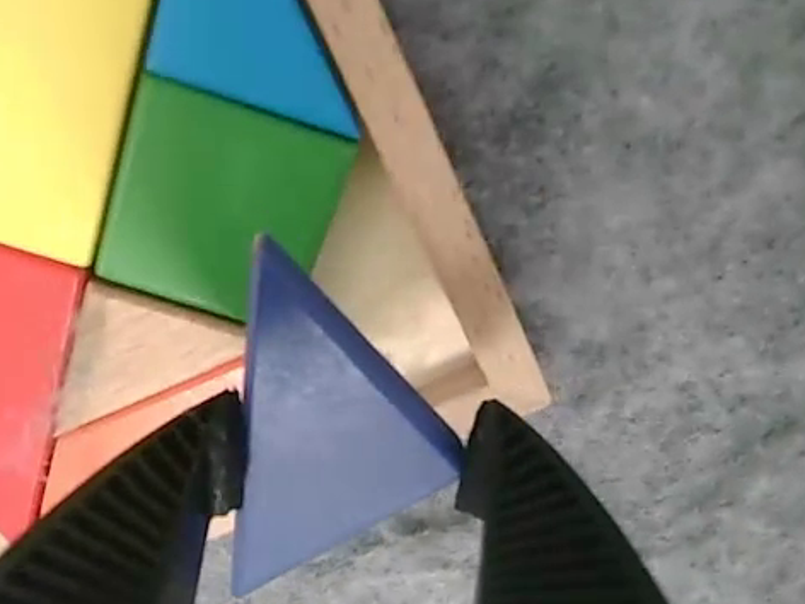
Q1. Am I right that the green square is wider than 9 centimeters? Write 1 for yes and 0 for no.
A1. 0

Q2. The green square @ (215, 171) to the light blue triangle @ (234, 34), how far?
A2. Approximately 2.3 centimeters

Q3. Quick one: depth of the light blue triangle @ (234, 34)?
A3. Approximately 12.6 centimeters

